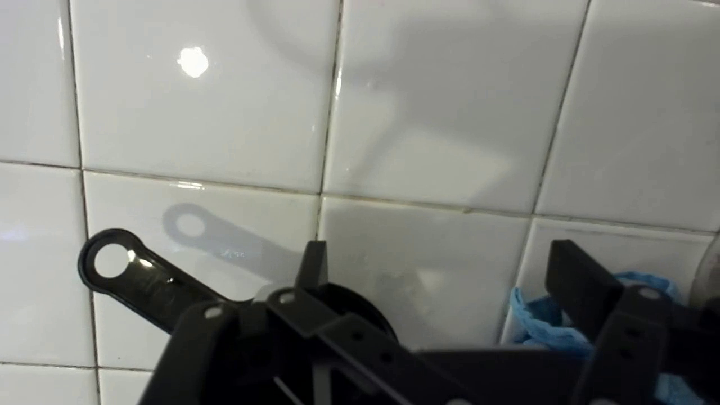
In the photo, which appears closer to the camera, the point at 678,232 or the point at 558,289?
the point at 558,289

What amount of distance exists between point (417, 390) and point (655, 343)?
0.181 feet

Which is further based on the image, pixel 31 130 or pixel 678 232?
pixel 678 232

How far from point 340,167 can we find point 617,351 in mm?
139

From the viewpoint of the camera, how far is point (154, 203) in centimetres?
19.8

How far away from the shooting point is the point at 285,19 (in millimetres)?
177

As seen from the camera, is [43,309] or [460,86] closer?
[460,86]

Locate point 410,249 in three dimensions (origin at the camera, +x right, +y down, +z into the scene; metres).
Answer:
(0.025, 0.023, 0.215)

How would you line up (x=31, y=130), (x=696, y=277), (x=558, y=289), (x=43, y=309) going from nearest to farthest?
(x=558, y=289) → (x=31, y=130) → (x=43, y=309) → (x=696, y=277)

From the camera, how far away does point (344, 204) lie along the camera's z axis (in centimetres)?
20.5

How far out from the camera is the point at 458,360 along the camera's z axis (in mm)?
90

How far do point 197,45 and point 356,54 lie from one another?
0.225 feet

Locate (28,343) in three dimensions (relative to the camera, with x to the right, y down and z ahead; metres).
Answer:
(-0.176, 0.073, 0.218)

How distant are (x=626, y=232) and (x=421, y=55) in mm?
146

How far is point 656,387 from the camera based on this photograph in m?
0.074

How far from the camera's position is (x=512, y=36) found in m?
0.186

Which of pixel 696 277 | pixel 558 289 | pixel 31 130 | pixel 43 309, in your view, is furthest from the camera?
pixel 696 277

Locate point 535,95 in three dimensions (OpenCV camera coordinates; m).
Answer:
(0.082, -0.052, 0.195)

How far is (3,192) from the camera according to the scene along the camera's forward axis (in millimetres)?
192

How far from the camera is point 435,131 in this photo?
0.645 feet

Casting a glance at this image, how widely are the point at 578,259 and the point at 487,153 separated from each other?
0.078m

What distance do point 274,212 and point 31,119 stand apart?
113 mm

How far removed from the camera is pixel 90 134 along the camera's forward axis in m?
0.186
